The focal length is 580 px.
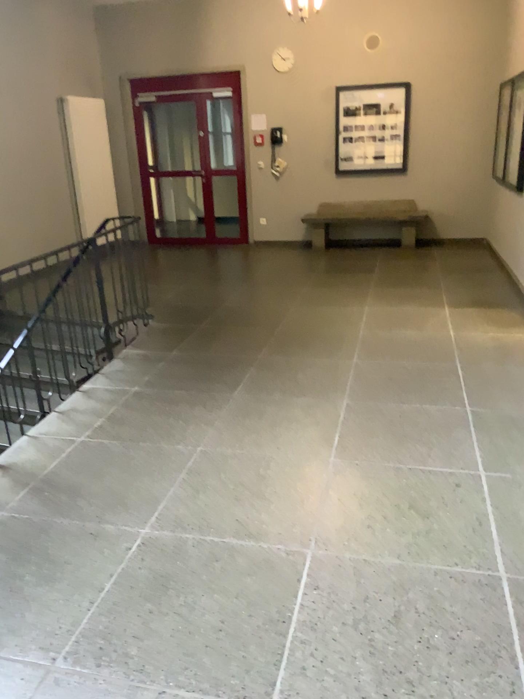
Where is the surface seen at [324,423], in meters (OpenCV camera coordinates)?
(0.35, 0.45, 3.18)

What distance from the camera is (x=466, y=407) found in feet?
10.7

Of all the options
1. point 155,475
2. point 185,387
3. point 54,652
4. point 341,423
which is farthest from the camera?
point 185,387

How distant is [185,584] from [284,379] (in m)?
1.86

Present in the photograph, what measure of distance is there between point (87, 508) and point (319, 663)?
125 cm

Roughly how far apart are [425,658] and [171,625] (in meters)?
0.80

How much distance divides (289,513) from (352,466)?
0.46m

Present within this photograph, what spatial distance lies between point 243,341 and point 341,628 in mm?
2789

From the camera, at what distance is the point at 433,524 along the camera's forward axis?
2314mm

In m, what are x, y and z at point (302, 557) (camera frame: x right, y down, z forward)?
(0.16, 0.81, 2.17)

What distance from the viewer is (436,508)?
2.41 metres

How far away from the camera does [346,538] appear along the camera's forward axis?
2.26 m

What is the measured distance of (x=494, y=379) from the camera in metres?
3.58

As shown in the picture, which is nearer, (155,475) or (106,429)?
(155,475)

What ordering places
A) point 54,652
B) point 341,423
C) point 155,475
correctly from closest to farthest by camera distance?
point 54,652 < point 155,475 < point 341,423

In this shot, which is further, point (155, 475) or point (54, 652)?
point (155, 475)

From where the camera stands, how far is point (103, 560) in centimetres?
220

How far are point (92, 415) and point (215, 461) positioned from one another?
944mm

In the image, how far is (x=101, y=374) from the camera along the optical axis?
13.1 ft

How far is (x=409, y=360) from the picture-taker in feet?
13.0

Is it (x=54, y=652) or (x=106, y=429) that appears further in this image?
(x=106, y=429)

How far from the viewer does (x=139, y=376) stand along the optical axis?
3904mm

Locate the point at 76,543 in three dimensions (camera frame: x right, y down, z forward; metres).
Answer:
(-0.73, 0.80, 2.31)
